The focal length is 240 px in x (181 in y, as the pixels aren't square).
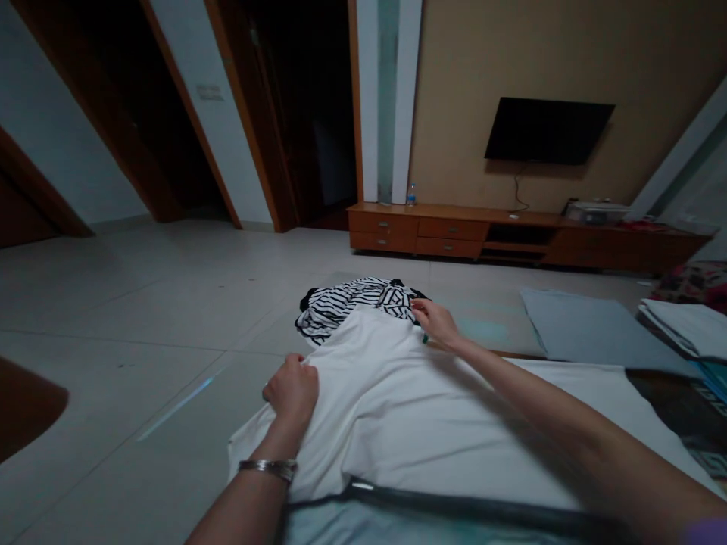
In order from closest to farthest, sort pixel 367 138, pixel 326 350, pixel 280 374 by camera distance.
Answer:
pixel 280 374
pixel 326 350
pixel 367 138

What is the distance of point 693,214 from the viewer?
127.4 centimetres

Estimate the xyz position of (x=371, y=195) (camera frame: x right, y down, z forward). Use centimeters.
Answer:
(8.6, -85.7, 206.5)

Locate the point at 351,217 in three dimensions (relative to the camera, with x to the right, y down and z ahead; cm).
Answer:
(-6.8, -54.7, 187.0)

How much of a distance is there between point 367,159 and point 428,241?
0.954 metres

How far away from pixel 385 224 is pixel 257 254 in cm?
113.5

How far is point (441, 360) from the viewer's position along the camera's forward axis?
431 mm

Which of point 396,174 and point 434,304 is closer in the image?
point 434,304

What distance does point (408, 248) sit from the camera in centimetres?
187.2

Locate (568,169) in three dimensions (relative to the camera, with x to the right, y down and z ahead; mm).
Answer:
(1521, -1028, 1525)

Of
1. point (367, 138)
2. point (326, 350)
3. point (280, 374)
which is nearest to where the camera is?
point (280, 374)

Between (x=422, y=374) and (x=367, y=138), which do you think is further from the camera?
(x=367, y=138)

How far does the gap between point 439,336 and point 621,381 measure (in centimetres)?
38.4

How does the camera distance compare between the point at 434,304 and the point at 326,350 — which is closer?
the point at 434,304

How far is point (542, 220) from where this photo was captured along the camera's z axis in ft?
5.544

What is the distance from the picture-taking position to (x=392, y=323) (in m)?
0.529

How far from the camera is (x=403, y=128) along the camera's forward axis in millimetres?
1679

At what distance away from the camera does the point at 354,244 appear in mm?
2060

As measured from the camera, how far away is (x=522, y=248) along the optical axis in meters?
1.724

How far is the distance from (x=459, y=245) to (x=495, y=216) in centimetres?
37.5

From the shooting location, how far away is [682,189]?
1.299 meters

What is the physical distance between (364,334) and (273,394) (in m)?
0.199

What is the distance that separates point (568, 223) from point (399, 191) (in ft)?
4.510
